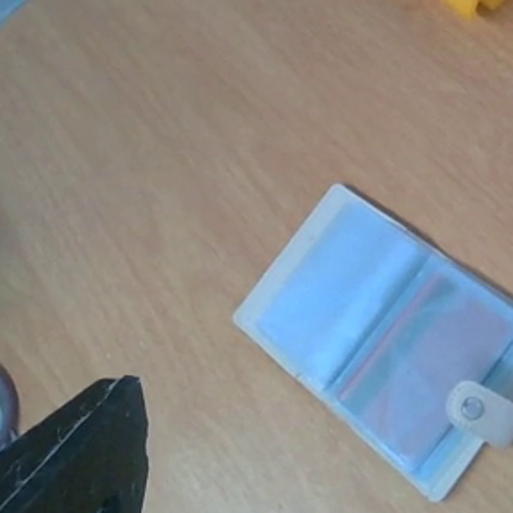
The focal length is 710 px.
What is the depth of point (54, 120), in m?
0.555
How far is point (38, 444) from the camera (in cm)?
7.1
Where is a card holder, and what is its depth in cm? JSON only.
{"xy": [363, 310], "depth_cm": 38.6}
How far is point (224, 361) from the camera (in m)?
0.411
